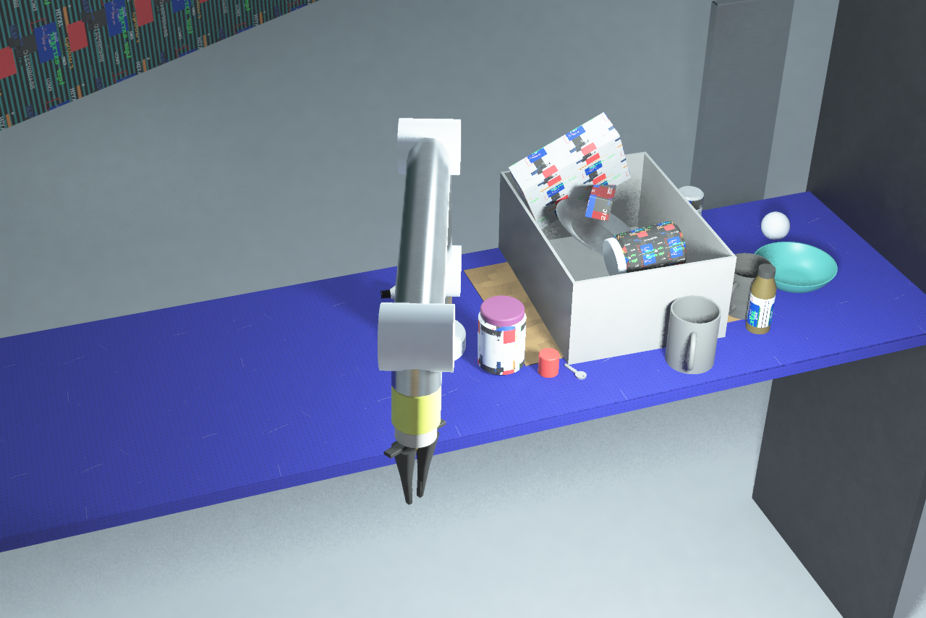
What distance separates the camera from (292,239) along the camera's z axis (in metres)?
4.320

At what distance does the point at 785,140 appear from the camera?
491.7 centimetres

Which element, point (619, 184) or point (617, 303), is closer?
point (617, 303)

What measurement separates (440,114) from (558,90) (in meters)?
0.516

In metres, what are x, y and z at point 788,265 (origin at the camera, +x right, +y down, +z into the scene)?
(0.630, -0.085, 2.548)

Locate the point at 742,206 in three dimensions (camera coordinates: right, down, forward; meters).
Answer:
(0.584, -0.214, 2.745)

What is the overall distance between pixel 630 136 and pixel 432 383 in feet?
11.133

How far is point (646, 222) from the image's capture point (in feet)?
8.603

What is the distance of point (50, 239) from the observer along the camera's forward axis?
431.7cm

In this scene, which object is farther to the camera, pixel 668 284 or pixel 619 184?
pixel 619 184

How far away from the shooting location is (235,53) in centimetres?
554.0

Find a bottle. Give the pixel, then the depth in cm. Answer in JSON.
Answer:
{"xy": [762, 300], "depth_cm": 233.0}

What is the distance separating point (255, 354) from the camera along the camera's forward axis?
2313mm

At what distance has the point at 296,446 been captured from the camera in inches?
83.21

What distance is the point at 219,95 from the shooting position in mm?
5203

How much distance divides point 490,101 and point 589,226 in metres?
2.819

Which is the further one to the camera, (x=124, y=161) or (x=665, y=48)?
(x=665, y=48)

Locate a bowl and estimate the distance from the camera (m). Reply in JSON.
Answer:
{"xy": [799, 266], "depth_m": 2.544}

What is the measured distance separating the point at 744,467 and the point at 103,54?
3.126m
